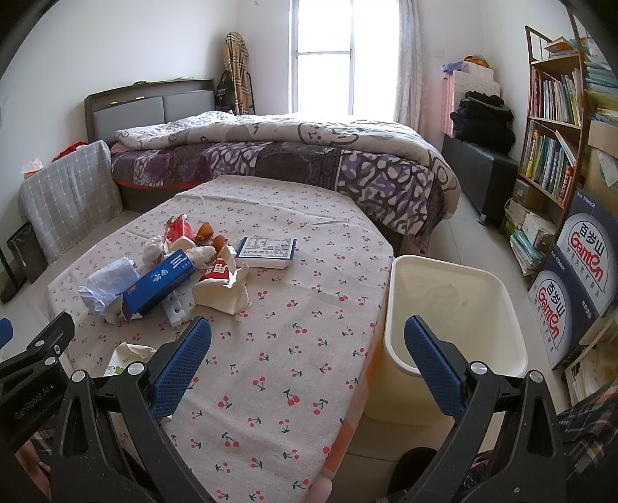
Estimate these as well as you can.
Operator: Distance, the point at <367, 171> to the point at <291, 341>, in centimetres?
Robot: roughly 51 centimetres
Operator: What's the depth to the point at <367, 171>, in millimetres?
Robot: Depth: 604 millimetres.
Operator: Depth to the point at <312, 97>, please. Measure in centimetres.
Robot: The depth is 234 centimetres.
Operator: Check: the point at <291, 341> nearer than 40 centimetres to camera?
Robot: Yep.
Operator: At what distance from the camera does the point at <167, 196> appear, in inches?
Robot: It's roughly 38 inches from the lens.
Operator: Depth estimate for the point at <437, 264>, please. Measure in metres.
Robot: Approximately 0.37 metres.
